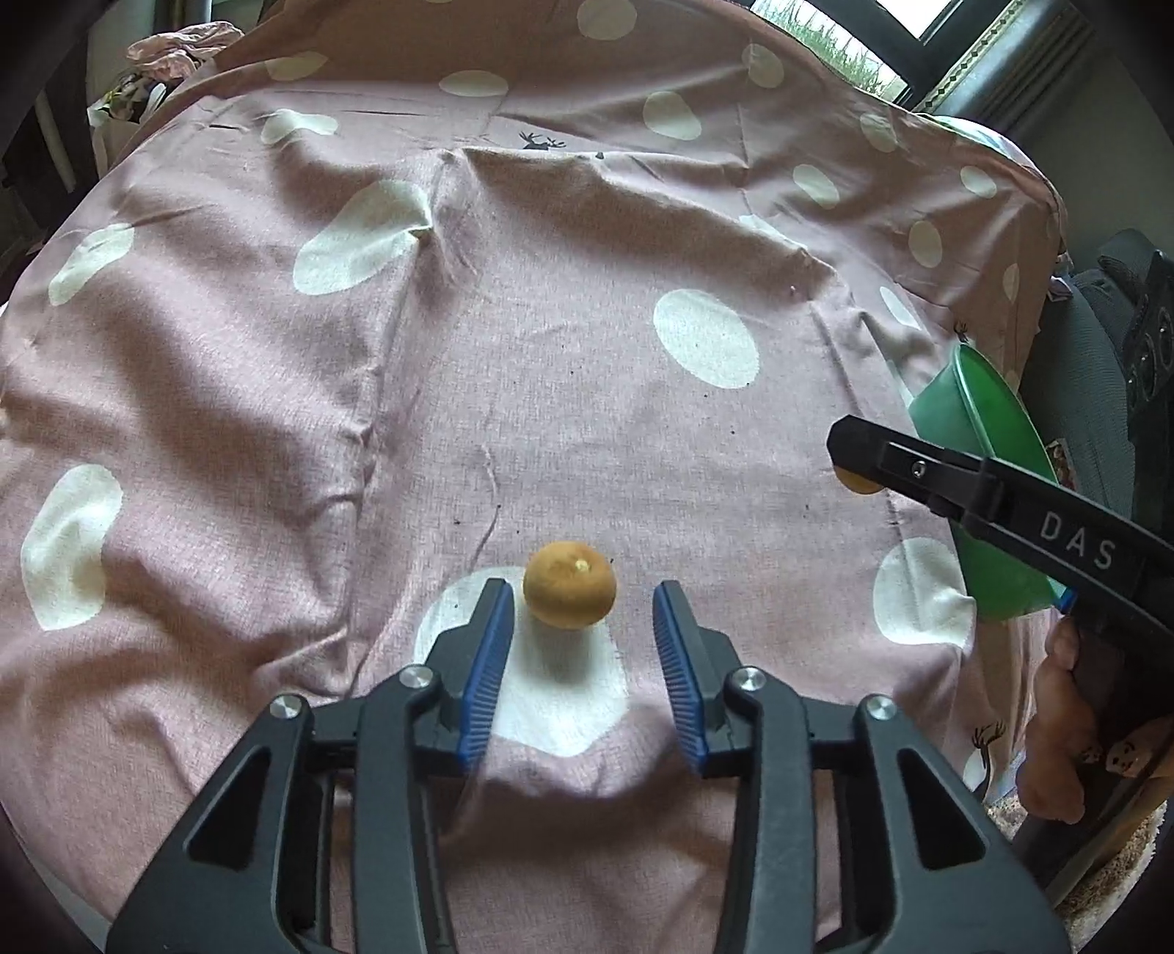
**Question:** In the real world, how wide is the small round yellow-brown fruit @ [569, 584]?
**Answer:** About 2.6 cm.

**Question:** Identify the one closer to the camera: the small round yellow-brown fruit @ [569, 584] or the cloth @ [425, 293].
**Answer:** The small round yellow-brown fruit.

